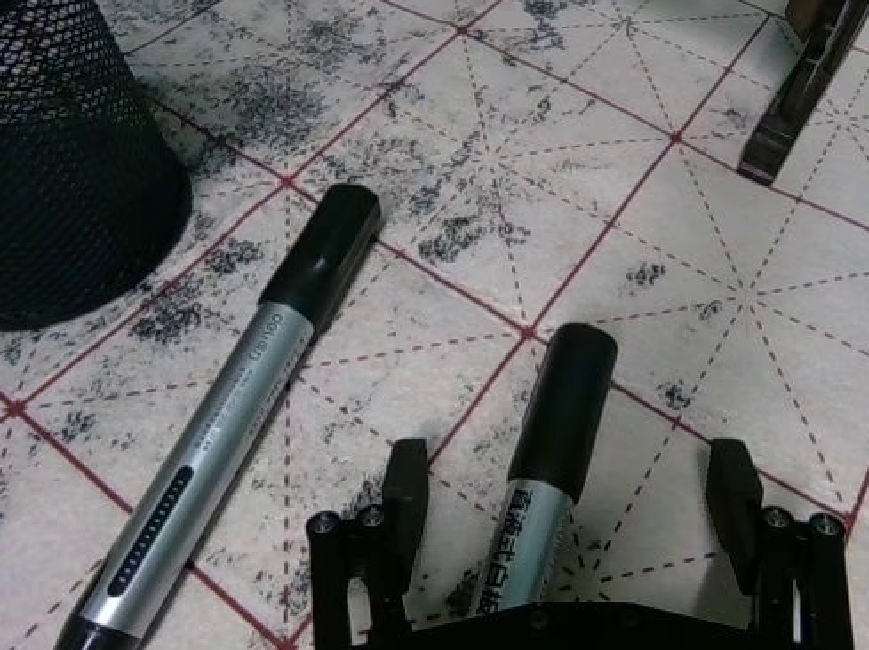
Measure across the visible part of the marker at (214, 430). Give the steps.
Physical size ≈ 1.5 cm
Opposite edges: (192, 417), (247, 449)
Size in pixels = sqrt((247 - 192)^2 + (449 - 417)^2) = 64 px
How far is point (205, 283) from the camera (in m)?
0.21
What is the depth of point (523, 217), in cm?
23.0
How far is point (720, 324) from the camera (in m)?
0.21
